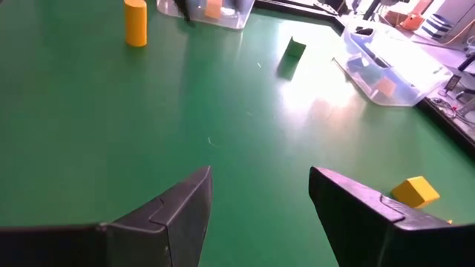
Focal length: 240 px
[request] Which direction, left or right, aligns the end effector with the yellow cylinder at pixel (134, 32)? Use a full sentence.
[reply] Relative to the end effector, the yellow cylinder at pixel (134, 32) falls on the left.
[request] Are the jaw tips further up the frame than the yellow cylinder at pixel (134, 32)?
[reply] No.
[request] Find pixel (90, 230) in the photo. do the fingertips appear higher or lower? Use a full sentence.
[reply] In the photo, the fingertips appear higher than pixel (90, 230).
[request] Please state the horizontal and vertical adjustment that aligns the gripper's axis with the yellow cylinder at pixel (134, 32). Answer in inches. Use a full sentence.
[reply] In the gripper's own frame, pointing the fingers straight at the yellow cylinder at pixel (134, 32) calls for a shift of 6.8 in to the left and 2.9 in up.
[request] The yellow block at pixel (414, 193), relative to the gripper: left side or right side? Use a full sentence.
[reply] To center on the yellow block at pixel (414, 193), the arm must translate right.
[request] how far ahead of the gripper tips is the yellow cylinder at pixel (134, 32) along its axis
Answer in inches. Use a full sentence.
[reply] Ignoring sideways offset, the yellow cylinder at pixel (134, 32) is ahead of the fingertips along the approach axis by 11.6 in.
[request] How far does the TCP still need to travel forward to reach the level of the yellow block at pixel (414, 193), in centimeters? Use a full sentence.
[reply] Looking down the gripper's axis, the fingertips are behind the yellow block at pixel (414, 193) by 14.8 cm.
